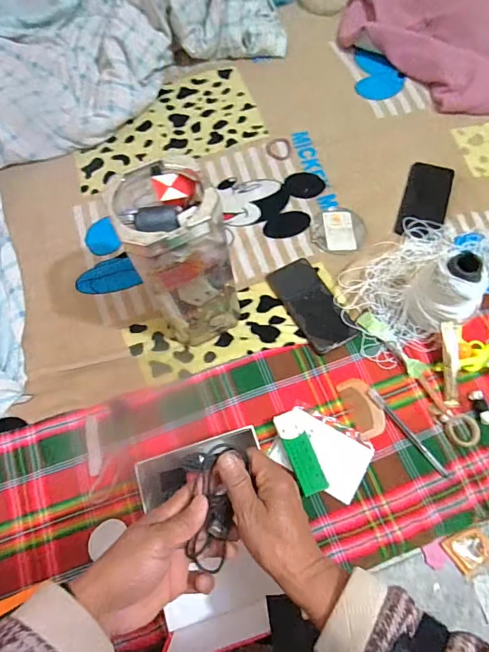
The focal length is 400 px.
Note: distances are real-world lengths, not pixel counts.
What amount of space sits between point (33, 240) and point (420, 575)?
122.9 centimetres

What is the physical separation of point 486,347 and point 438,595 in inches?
32.88

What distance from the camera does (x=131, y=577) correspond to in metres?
0.303

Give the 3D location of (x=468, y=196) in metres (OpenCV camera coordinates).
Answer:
(0.399, -0.231, 0.717)

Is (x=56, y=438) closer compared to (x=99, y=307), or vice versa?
(x=56, y=438)

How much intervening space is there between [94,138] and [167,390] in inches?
20.16

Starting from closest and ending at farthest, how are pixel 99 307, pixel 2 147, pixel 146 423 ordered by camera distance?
pixel 146 423
pixel 99 307
pixel 2 147

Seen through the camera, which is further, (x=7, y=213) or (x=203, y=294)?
(x=7, y=213)

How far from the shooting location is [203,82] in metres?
0.825

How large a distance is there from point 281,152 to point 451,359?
1.548 ft

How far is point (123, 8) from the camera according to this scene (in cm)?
75.4

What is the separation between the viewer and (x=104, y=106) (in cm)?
75.0

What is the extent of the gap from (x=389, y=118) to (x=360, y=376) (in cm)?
52.7

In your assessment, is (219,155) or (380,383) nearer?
(380,383)

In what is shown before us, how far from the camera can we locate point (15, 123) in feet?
2.433

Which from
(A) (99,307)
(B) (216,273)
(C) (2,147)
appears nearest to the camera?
(B) (216,273)

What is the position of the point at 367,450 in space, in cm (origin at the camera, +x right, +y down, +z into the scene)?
(17.1, 17.3, 55.7)

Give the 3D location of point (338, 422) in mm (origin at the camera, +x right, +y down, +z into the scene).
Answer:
(133, 137, 573)

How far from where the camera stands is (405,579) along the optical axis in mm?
1072

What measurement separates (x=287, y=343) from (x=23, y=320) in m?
0.425

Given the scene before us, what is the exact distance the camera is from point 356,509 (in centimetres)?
53.3

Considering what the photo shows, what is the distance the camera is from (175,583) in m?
0.348

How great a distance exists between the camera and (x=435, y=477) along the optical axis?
54.2 centimetres
